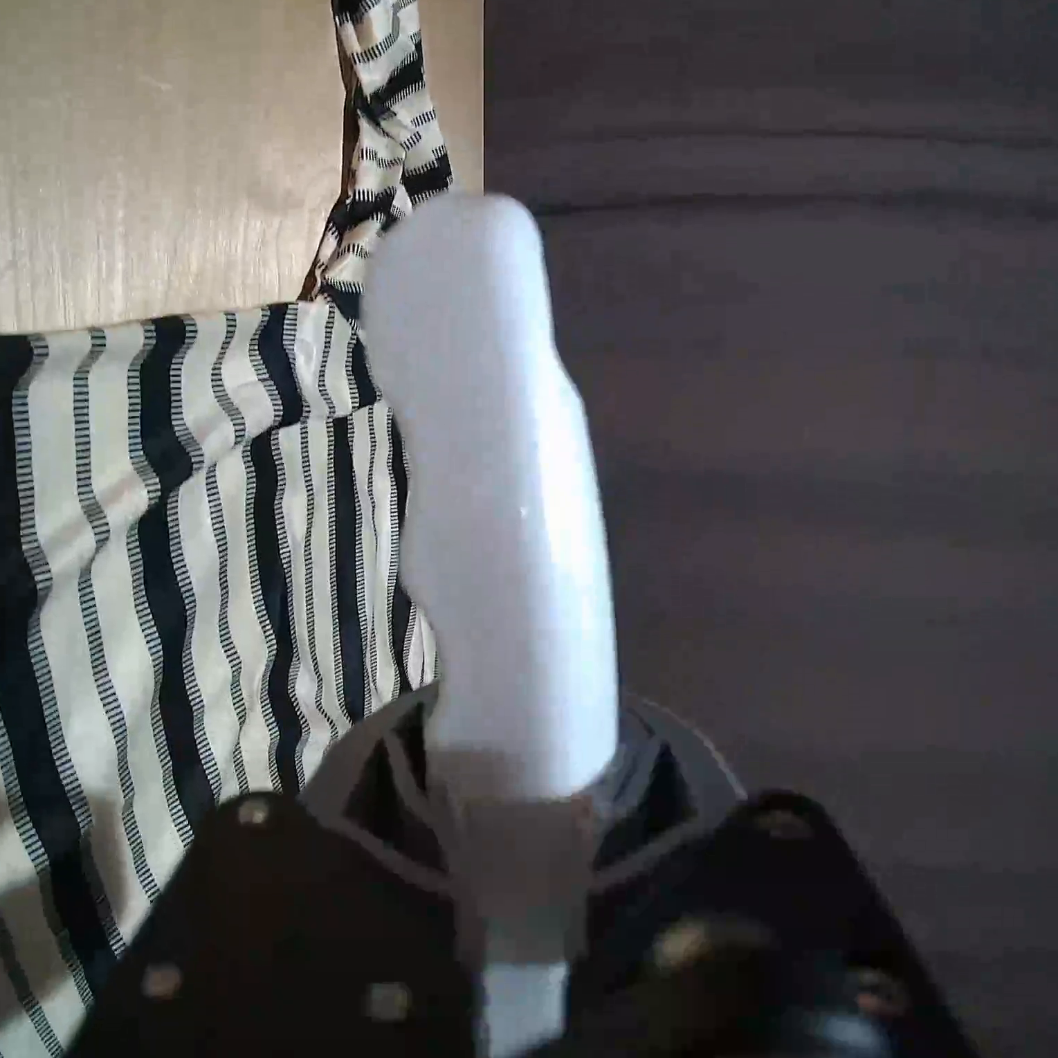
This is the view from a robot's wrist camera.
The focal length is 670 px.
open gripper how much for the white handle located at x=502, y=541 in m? roughly 0.024 m
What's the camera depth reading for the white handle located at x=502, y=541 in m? roughly 0.081 m
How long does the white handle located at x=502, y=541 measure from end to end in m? roughly 0.076 m
